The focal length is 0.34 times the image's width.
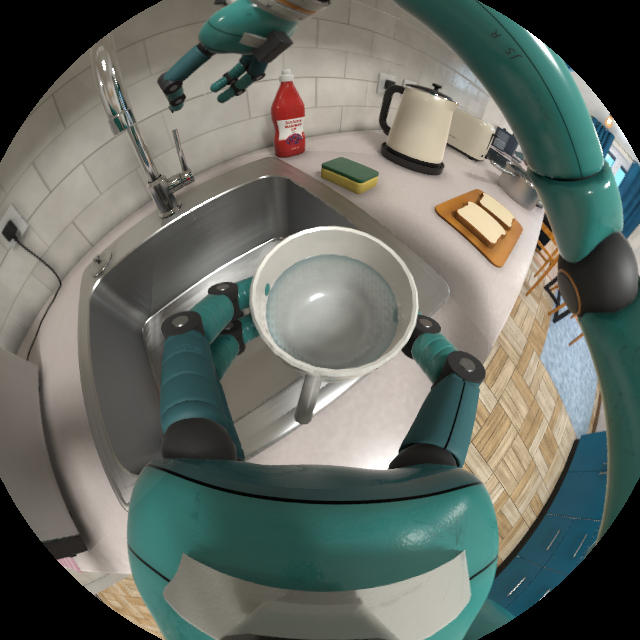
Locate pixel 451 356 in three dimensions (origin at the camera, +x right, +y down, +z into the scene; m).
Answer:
(0.056, 0.016, 0.079)

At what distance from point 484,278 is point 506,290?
0.052m

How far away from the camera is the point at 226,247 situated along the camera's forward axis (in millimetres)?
437

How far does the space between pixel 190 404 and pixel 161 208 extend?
0.436 meters

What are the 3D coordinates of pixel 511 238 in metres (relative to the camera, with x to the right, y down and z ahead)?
(0.422, -0.180, 0.315)

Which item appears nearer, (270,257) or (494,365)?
(270,257)

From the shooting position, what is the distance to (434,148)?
13.37 inches

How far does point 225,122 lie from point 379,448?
2.187 feet

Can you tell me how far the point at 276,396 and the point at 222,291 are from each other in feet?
0.423

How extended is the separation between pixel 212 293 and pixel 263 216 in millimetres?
418

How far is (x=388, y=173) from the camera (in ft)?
1.253

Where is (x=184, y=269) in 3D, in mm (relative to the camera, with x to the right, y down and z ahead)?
(-298, -111, 399)

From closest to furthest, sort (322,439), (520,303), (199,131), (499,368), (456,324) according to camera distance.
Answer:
(322,439)
(456,324)
(199,131)
(499,368)
(520,303)

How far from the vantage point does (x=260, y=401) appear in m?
0.348

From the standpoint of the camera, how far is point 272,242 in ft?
1.647

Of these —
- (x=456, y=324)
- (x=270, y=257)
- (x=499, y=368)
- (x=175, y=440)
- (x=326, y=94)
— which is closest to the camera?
(x=175, y=440)

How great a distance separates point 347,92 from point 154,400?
3.079 ft

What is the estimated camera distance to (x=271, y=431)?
6.93 inches

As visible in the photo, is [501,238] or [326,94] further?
[326,94]

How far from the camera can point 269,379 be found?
0.365 meters

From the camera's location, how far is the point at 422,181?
0.380m

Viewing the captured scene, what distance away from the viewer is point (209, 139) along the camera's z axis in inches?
13.09

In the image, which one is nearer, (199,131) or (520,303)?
(199,131)
